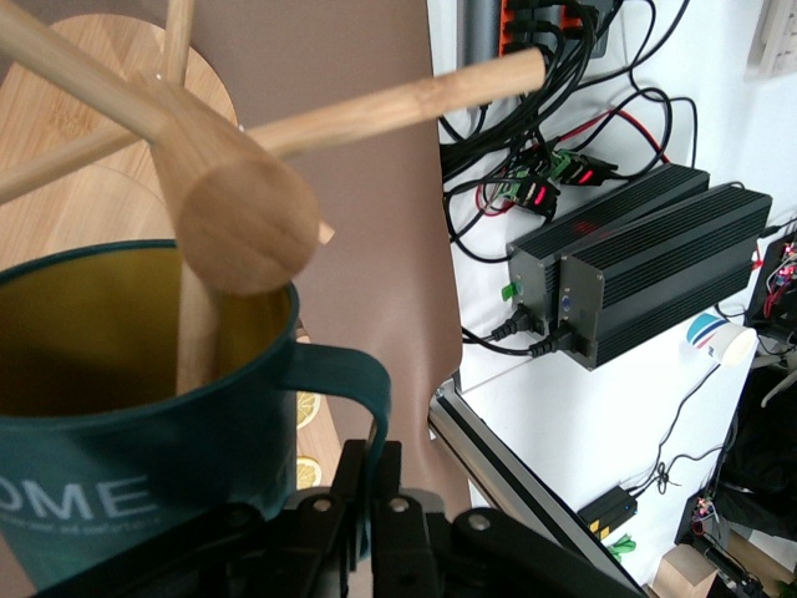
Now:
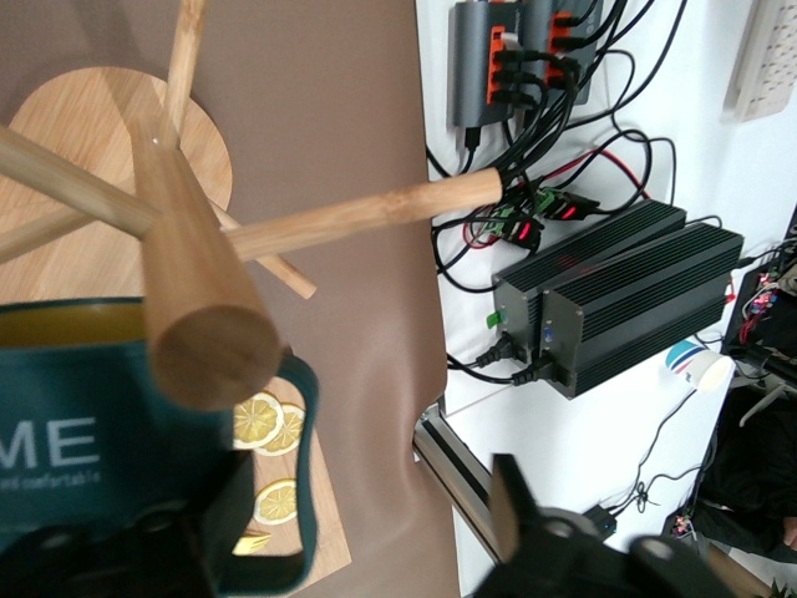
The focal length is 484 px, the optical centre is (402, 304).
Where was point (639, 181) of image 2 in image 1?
[658, 144]
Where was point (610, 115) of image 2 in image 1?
[628, 72]
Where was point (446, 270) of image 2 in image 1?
[459, 239]
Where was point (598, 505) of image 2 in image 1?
[618, 486]
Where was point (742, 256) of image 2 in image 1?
[768, 223]
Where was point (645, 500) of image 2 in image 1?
[666, 481]
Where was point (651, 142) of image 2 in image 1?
[672, 102]
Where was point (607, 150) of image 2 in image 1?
[624, 110]
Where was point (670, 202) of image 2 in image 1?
[691, 165]
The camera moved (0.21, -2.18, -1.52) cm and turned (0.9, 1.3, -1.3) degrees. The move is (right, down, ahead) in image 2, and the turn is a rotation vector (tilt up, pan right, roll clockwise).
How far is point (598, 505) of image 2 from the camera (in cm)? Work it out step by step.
In image 1: (618, 486)
Lens distortion: small
Without the rotation = (618, 486) rotated by (-0.9, -1.3, 1.3) degrees = (602, 498)
Parallax in y = 498 - 505 = -7 px, too small to triangulate
Depth by eye ≈ 95.8 cm
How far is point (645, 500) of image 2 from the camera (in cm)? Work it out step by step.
In image 1: (666, 481)
Lens distortion: small
Without the rotation = (666, 481) rotated by (-0.9, -1.3, 1.3) degrees = (649, 493)
Parallax in y = 493 - 500 = -7 px, too small to triangulate
Depth by eye ≈ 106.0 cm
